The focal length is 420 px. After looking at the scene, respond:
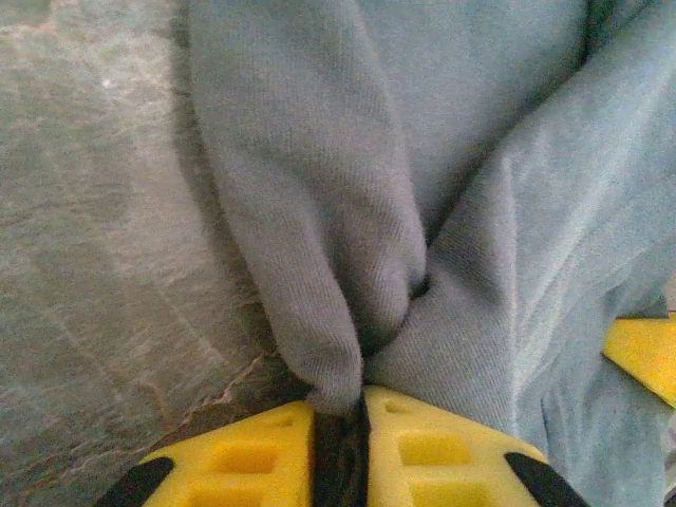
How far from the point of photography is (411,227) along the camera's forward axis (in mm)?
87

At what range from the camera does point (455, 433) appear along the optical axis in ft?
0.230

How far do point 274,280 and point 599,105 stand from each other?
0.101 metres

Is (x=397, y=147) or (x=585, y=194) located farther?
(x=585, y=194)

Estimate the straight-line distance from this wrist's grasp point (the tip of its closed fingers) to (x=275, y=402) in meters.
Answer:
0.016

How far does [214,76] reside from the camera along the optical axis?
0.073 metres

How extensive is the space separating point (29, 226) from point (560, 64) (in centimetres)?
14.8

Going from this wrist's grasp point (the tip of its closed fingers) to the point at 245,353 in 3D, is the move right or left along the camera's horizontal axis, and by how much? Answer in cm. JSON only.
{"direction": "left", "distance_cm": 2.1}

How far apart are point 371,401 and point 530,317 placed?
6.7cm

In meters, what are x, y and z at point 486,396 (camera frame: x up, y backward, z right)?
(-0.029, -0.083, 0.031)

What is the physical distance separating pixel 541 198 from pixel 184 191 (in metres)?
0.090

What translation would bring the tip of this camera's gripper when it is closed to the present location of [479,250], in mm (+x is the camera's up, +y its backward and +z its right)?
(36, 0, 32)

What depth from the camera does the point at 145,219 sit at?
7.7 centimetres

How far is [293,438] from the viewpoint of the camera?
0.229 ft

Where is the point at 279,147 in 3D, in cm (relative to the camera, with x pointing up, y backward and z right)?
(2.0, -7.6, -1.0)

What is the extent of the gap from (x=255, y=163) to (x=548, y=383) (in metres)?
0.137

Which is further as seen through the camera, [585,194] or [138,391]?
[585,194]

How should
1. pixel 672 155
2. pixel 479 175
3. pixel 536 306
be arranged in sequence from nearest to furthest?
1. pixel 479 175
2. pixel 536 306
3. pixel 672 155

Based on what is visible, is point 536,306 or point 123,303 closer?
point 123,303

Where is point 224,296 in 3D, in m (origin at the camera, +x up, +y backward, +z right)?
(-0.009, -0.088, -0.023)

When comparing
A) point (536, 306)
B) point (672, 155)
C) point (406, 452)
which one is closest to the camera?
point (406, 452)

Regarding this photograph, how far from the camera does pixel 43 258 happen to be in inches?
2.71

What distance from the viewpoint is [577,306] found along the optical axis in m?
0.151

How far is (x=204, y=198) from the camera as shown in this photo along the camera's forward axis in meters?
0.082

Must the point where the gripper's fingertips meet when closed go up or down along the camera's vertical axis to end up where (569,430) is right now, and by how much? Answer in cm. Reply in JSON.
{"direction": "down", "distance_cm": 3.5}

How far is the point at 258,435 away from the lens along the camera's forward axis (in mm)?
71

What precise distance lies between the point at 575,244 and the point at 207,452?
12.0cm
